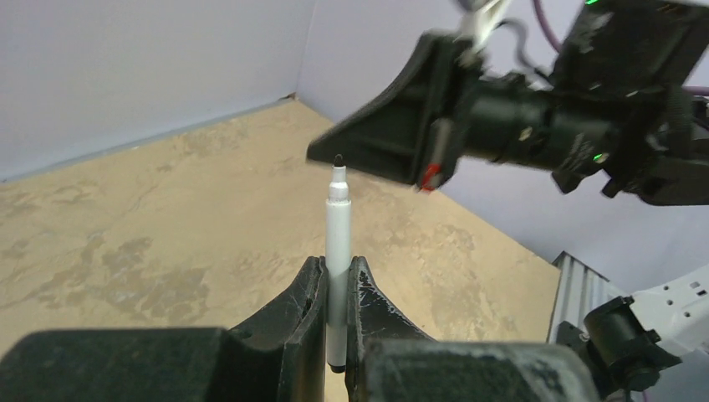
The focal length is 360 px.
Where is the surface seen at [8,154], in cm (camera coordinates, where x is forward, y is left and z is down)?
(47.8, 47.0, -6.7)

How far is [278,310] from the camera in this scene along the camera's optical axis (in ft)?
0.290

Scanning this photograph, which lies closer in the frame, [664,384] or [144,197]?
[144,197]

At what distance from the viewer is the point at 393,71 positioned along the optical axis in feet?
2.529

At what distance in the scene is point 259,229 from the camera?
54.1 cm

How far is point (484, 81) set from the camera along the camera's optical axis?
236 millimetres

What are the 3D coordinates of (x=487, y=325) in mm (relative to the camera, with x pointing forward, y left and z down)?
(542, -193, 182)

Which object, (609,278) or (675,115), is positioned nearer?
(675,115)

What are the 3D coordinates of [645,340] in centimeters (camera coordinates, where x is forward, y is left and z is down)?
(39.7, -31.9, 15.1)

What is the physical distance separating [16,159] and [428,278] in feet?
2.016

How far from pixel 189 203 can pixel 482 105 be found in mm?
457

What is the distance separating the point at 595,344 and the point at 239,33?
2.510ft

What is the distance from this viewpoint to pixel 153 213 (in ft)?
1.641

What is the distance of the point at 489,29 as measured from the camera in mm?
209

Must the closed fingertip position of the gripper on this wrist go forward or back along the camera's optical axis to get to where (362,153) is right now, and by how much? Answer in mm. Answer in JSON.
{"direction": "forward", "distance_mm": 109}

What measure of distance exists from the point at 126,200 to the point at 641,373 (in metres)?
0.684

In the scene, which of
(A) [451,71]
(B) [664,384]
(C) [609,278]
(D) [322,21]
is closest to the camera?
(A) [451,71]

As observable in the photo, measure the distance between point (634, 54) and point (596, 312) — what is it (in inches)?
14.50

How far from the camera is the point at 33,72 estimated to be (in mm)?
450

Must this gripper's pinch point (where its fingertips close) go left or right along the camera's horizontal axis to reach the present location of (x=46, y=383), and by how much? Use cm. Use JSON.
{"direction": "left", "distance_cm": 1.9}

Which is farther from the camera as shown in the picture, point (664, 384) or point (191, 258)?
point (664, 384)

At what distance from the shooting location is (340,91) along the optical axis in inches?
33.84

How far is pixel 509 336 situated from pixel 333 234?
53.0 cm

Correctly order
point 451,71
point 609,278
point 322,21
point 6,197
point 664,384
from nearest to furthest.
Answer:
point 451,71
point 6,197
point 664,384
point 609,278
point 322,21

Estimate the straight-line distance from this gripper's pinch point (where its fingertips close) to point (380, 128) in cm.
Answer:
12.7

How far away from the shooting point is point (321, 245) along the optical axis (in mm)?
557

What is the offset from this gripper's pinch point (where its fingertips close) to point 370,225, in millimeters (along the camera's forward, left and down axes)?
(481, -27, 12)
